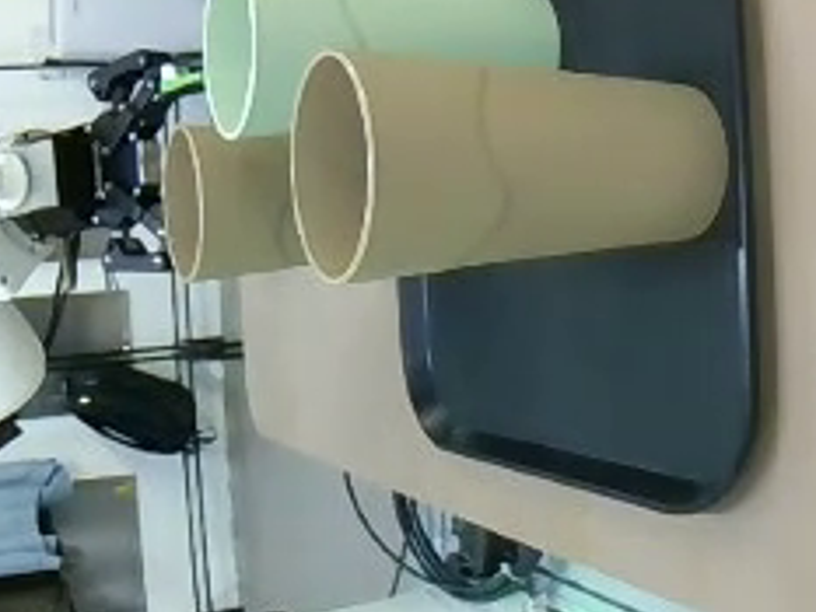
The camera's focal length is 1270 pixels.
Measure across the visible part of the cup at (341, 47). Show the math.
Actual size ≈ 17.3 cm
Endpoints: (204, 47), (558, 47)
Size in pixels = 558 - 204 = 354 px
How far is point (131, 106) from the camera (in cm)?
80.9
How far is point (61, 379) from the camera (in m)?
4.097
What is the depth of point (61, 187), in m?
0.811
